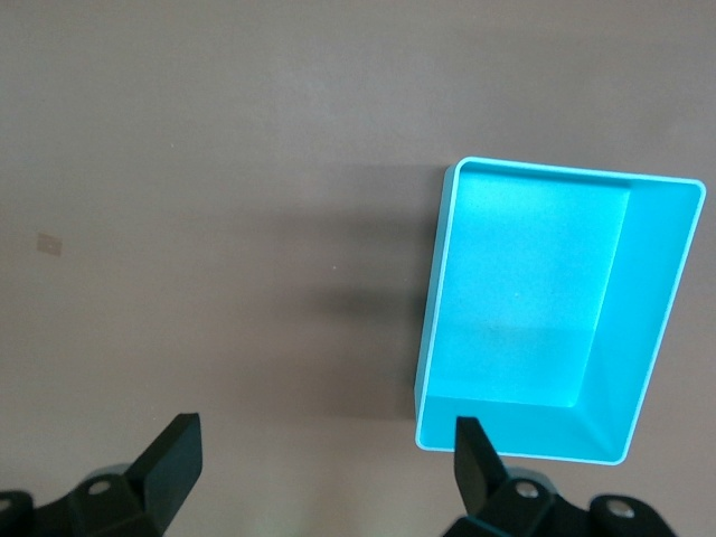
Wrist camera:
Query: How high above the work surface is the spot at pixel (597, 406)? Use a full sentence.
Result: The spot at pixel (597, 406) is 3.9cm above the work surface.
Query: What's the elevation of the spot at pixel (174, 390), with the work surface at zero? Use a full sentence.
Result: Relative to the work surface, the height of the spot at pixel (174, 390) is 0.0cm.
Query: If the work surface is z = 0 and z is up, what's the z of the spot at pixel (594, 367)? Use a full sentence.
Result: Relative to the work surface, the height of the spot at pixel (594, 367) is 1.7cm.
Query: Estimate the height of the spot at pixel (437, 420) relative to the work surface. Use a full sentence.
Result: The spot at pixel (437, 420) is 5.2cm above the work surface.
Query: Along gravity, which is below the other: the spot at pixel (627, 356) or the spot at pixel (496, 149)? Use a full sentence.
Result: Of the spot at pixel (627, 356) and the spot at pixel (496, 149), the spot at pixel (496, 149) is lower.
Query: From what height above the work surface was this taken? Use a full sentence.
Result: The camera is 51.5cm above the work surface.
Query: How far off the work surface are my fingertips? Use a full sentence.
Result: To bring its tips level with the work surface, the hand must descend 37.2cm.
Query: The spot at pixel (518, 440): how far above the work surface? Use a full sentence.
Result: Relative to the work surface, the height of the spot at pixel (518, 440) is 7.2cm.
